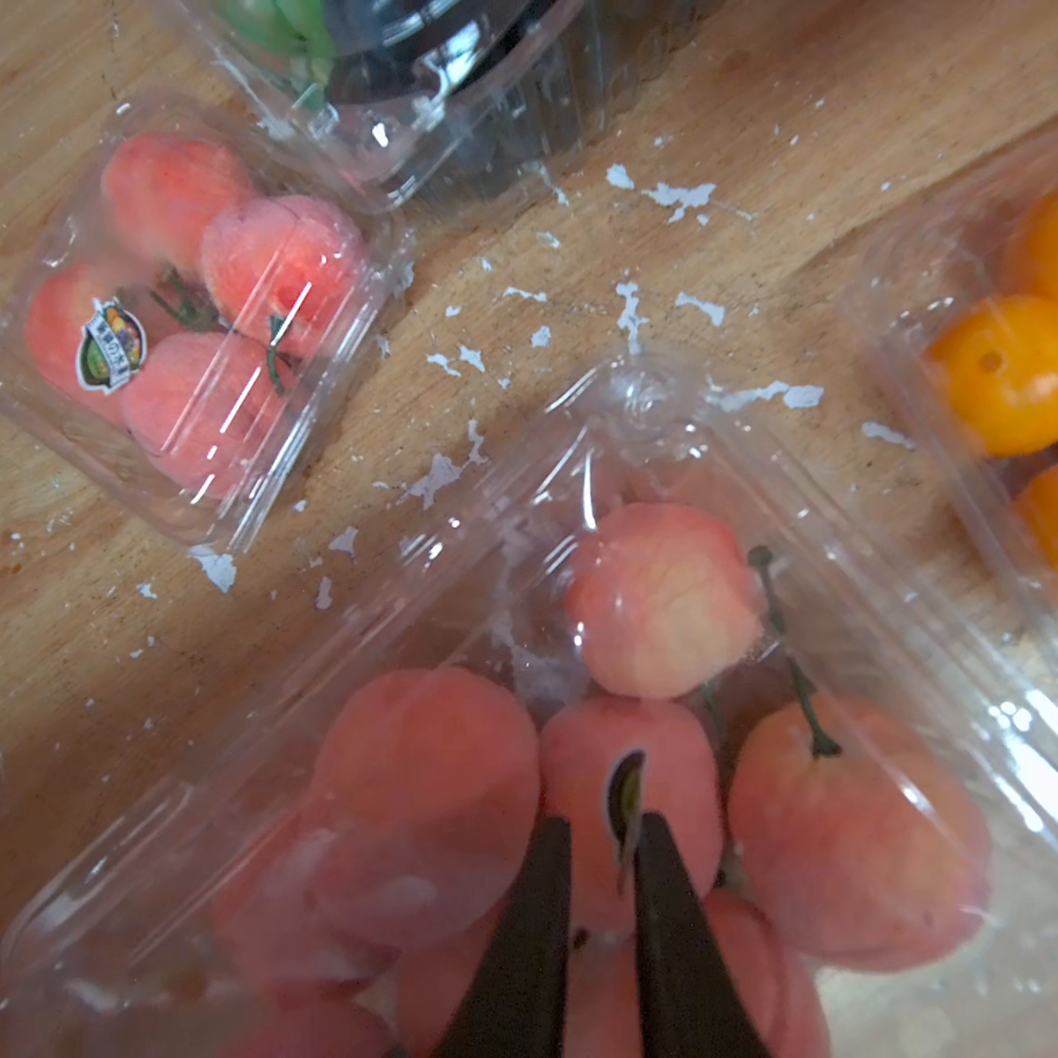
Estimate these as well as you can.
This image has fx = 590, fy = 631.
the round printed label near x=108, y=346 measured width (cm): 2
